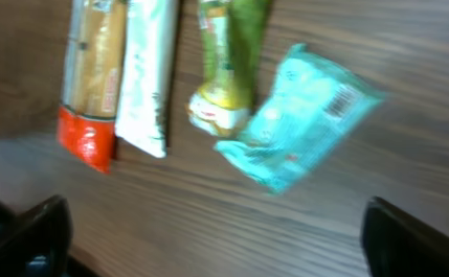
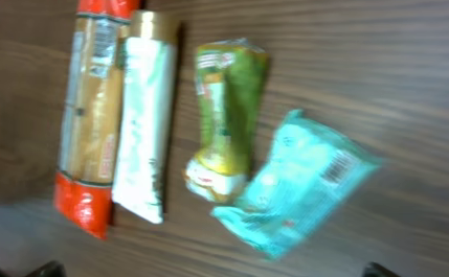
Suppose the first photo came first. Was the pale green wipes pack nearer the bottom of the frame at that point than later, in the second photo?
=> no
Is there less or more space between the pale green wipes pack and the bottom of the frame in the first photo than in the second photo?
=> more
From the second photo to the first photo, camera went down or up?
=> down
